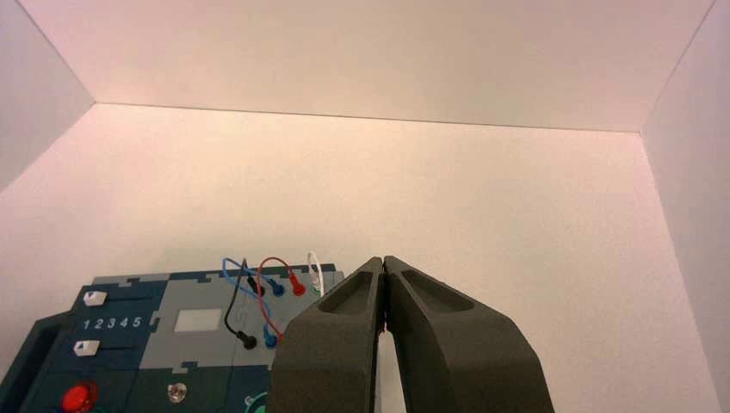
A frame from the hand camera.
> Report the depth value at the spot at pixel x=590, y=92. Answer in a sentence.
I'd say 555 millimeters.
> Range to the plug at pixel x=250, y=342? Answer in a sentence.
The camera is 364 millimeters from the plug at pixel x=250, y=342.
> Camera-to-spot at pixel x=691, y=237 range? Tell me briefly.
Roughly 436 millimeters.
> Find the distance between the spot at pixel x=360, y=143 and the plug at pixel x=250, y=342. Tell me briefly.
Just about 396 millimeters.
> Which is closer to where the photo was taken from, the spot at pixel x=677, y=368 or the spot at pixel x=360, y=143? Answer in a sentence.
The nearer one is the spot at pixel x=677, y=368.
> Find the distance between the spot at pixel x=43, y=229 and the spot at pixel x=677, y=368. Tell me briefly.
905 millimeters or so.
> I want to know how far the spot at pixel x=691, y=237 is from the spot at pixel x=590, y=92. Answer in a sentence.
I'd say 248 millimeters.
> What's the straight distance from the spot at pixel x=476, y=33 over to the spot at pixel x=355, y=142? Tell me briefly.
Best guess: 257 millimeters.
